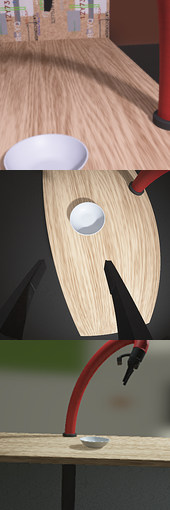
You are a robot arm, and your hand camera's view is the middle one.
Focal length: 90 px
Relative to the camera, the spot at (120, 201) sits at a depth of 0.357 m.
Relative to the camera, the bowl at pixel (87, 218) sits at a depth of 0.383 m.
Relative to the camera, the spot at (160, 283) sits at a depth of 1.216 m.
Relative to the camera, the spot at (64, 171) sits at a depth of 0.351 m.
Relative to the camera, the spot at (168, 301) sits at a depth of 1.245 m.
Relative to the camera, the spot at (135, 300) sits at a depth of 0.422 m.
